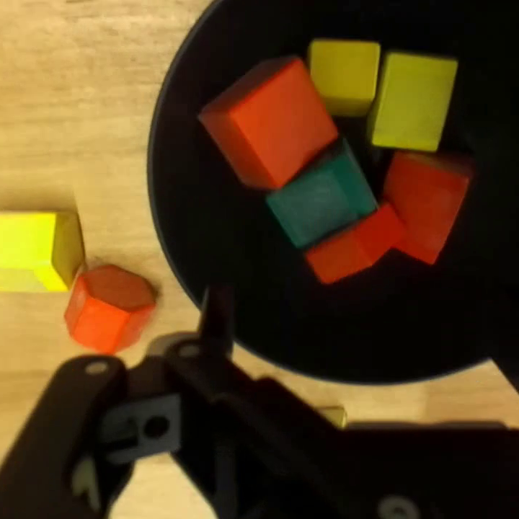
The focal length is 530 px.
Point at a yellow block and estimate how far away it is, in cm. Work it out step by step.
Pixel: (19, 246)
Edge pixels: (21, 213), (21, 291)
Size in pixels = 291 - 213 = 78 px
Actual size: about 3.7 cm
Depth = focal length * actual size / size in pixels = 530 * 3.7 / 78 = 25.1 cm
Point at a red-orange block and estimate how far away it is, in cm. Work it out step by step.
Pixel: (112, 300)
Edge pixels: (71, 294), (144, 324)
Size in pixels = sqrt((144 - 71)^2 + (324 - 294)^2) = 79 px
Actual size: about 3.7 cm
Depth = focal length * actual size / size in pixels = 530 * 3.7 / 79 = 24.8 cm
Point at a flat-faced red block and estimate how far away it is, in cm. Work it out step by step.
Pixel: (269, 125)
Edge pixels: (225, 156), (318, 93)
Size in pixels = sqrt((318 - 225)^2 + (156 - 93)^2) = 112 px
Actual size: about 4.3 cm
Depth = focal length * actual size / size in pixels = 530 * 4.3 / 112 = 20.3 cm
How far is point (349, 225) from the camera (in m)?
0.21
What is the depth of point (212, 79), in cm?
20.0
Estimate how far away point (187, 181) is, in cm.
20.8
